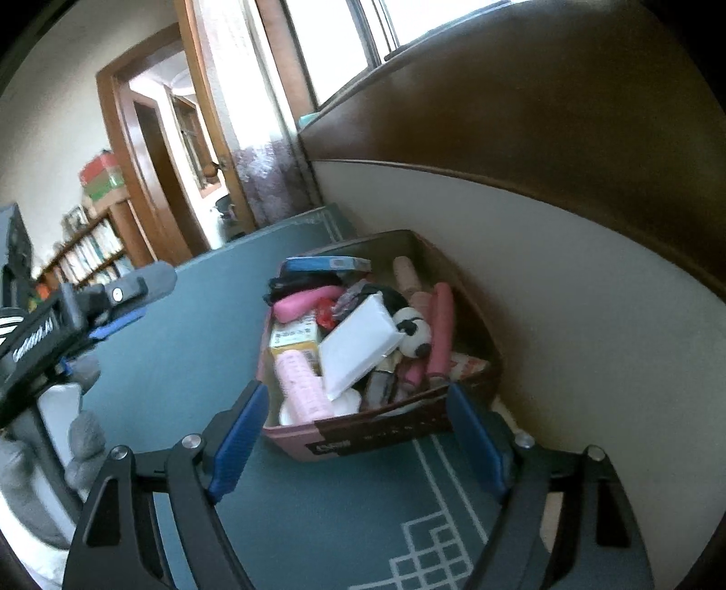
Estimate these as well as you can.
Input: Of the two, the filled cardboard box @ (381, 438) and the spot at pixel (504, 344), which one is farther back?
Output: the spot at pixel (504, 344)
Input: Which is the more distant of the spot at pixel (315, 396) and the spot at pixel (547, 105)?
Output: the spot at pixel (315, 396)
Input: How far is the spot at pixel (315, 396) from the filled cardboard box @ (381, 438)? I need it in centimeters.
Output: 5.7 cm
